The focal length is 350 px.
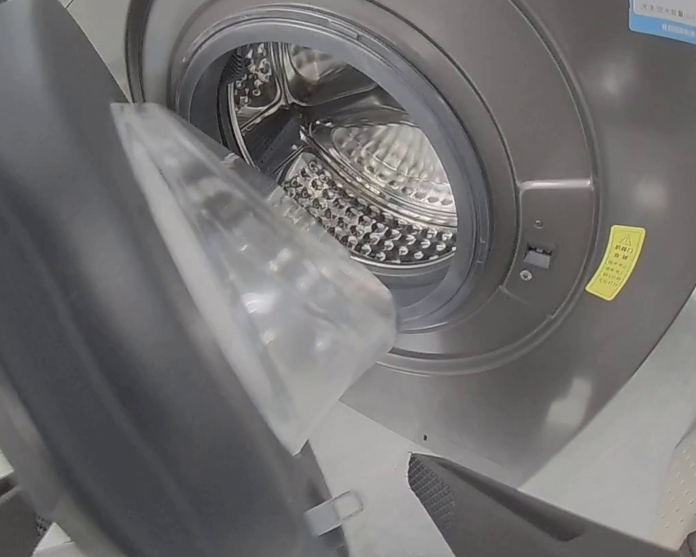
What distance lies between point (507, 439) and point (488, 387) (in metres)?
0.102

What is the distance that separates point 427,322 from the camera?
327 mm

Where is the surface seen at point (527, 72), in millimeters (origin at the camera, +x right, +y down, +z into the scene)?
(89, -93, 152)

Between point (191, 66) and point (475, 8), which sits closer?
point (475, 8)

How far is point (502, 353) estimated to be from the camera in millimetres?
300

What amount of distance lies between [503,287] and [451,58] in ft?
0.511

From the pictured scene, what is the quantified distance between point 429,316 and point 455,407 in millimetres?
155

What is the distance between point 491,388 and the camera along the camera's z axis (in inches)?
13.48

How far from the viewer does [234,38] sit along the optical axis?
0.678 ft

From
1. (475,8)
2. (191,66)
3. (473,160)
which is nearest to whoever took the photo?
(475,8)

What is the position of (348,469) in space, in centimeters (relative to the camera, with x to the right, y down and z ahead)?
(1.5, 32.8, 58.0)

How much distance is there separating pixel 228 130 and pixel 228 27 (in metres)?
0.181

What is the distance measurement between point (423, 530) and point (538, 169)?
54.0 centimetres

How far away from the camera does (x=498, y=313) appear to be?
0.277m

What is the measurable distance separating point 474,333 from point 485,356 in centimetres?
2.7

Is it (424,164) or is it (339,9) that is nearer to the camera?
(339,9)

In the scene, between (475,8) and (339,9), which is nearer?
(475,8)

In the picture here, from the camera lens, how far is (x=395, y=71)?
18.4 centimetres

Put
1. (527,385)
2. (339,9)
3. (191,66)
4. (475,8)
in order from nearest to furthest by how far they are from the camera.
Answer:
(475,8), (339,9), (191,66), (527,385)

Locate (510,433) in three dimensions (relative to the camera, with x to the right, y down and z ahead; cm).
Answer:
(18.7, 16.6, 37.7)

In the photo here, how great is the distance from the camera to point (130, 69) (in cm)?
28.1

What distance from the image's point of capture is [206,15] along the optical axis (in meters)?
0.206

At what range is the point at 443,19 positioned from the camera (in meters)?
0.153
